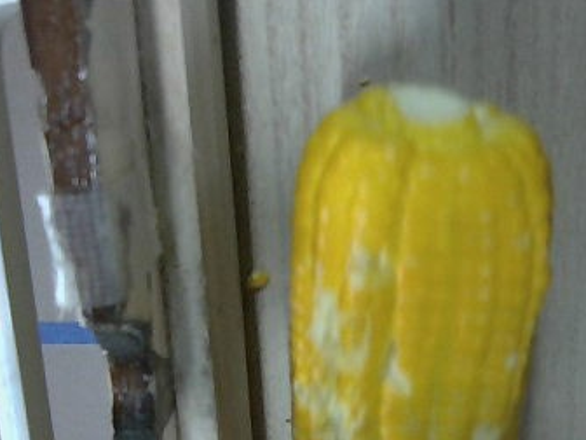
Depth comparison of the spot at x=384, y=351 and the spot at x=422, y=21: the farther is the spot at x=422, y=21.
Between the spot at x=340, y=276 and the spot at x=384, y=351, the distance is 1.7 centimetres.
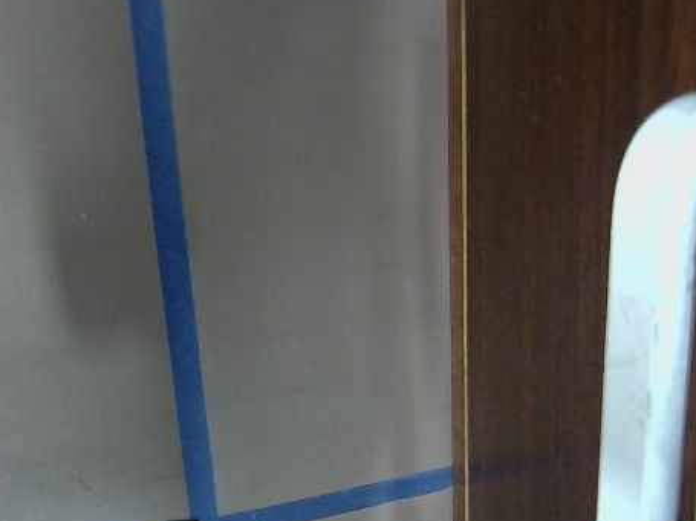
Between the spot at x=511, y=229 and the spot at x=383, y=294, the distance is 6.1 centimetres.
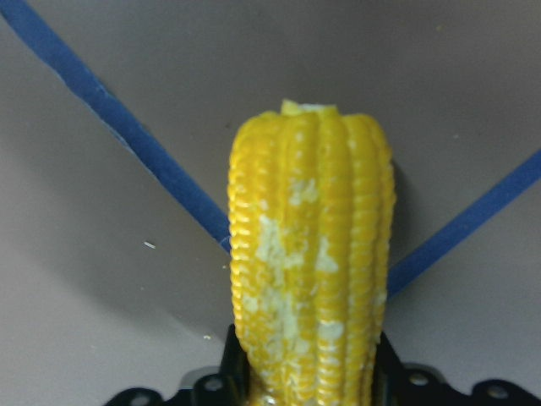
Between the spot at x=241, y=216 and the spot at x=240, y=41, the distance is 6.5 centimetres.
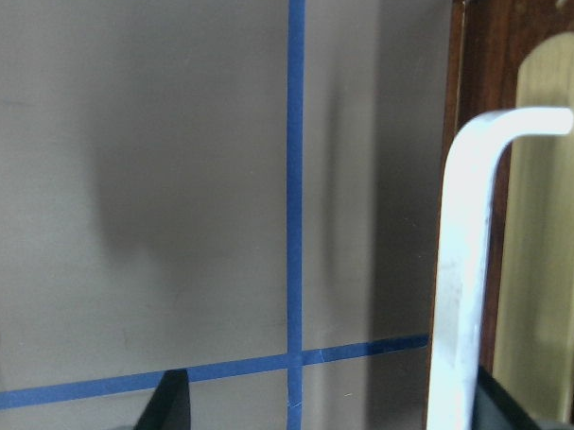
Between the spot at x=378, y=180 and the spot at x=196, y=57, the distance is 13.2 centimetres.
